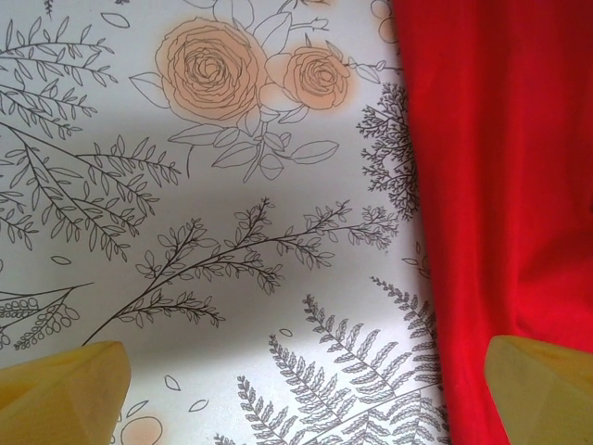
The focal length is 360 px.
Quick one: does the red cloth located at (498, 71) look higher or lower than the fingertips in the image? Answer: higher
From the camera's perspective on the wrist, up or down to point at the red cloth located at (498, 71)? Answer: up
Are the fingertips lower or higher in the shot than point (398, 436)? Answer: higher
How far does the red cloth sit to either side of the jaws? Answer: right by 8.5 cm
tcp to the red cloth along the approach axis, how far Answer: 10.1 cm
